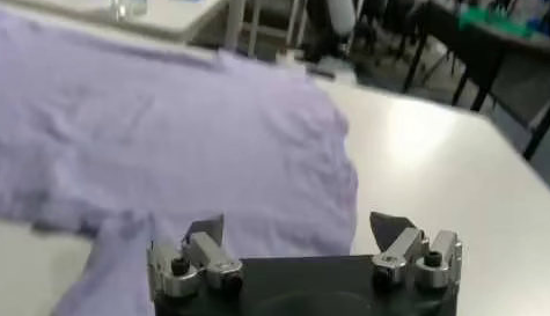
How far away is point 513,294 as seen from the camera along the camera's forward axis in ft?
1.14

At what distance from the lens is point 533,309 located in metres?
0.33

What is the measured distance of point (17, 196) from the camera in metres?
0.32

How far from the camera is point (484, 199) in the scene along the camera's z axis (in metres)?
0.47

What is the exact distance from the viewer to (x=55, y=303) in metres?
0.26

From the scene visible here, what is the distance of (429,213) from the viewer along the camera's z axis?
0.43 meters

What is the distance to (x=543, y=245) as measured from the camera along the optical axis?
41.1 centimetres

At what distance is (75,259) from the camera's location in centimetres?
28.9
